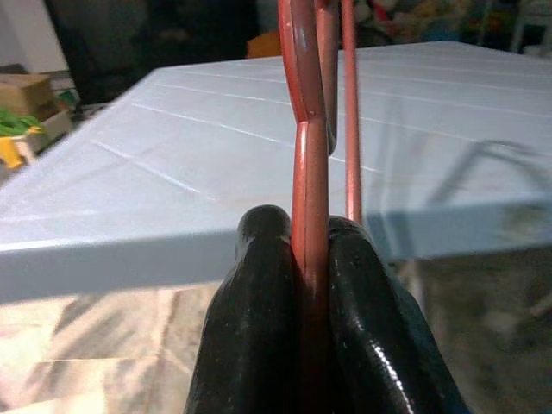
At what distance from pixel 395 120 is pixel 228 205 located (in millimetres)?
229

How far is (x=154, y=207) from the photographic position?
237mm

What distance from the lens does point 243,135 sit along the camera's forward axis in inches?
14.14

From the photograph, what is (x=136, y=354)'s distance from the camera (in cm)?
96.6

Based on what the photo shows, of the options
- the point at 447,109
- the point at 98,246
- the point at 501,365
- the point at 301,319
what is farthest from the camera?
the point at 501,365

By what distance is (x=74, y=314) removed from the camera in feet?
3.610

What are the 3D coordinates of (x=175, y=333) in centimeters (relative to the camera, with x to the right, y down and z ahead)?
(-30.1, 38.0, 101.9)

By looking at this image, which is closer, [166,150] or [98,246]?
[98,246]

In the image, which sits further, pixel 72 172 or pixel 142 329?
pixel 142 329

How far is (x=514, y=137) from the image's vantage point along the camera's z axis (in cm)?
31.6

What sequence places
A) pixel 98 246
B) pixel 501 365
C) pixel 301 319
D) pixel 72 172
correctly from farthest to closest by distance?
pixel 501 365, pixel 72 172, pixel 98 246, pixel 301 319

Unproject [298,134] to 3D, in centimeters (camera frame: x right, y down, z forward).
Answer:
(0.5, -1.7, 8.3)

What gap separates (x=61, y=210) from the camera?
239 millimetres

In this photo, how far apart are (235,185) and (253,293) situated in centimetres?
20.1

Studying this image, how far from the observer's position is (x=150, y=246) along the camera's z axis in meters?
0.215

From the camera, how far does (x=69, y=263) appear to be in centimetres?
21.5

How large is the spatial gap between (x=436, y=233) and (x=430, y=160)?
79 mm

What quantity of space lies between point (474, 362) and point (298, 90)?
1037 mm

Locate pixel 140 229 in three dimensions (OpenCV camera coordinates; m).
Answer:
(-0.085, 0.016, 0.214)

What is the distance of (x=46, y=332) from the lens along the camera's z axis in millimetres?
1050

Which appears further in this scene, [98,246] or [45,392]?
[45,392]

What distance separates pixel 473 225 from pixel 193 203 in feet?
0.616
